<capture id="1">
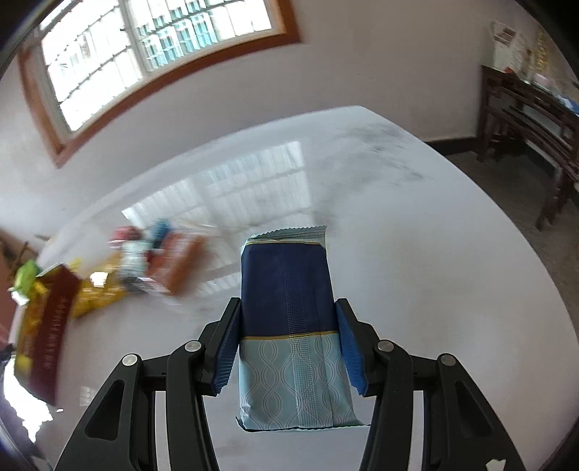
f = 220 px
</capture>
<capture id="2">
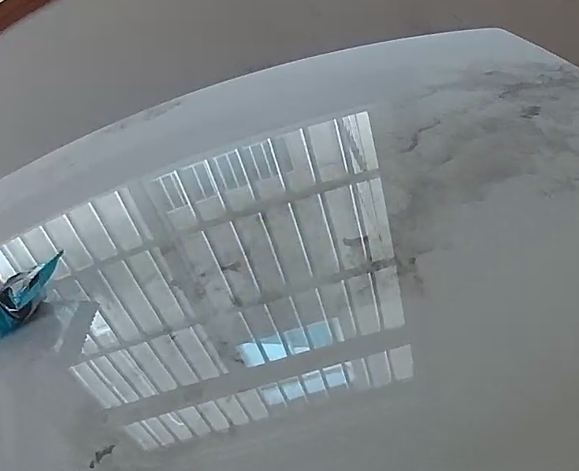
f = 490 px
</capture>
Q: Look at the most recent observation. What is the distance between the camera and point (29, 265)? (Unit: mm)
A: It's 309 mm away.
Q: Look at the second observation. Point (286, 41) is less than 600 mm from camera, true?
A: Nope.
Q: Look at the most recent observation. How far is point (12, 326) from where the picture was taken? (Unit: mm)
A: Maybe 246 mm.
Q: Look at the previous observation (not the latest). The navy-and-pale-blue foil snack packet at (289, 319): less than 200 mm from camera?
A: Yep.
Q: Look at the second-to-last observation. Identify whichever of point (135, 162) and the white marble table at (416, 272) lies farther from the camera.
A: Point (135, 162), by depth.
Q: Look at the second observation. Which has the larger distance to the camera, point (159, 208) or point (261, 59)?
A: Point (261, 59) is further.
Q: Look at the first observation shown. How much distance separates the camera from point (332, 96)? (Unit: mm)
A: I'd estimate 949 mm.
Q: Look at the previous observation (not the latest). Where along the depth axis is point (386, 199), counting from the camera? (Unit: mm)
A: 217 mm or so.
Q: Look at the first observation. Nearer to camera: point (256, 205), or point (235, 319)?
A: That's point (235, 319).
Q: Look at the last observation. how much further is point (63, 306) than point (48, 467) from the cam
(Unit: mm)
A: Something like 91 mm.
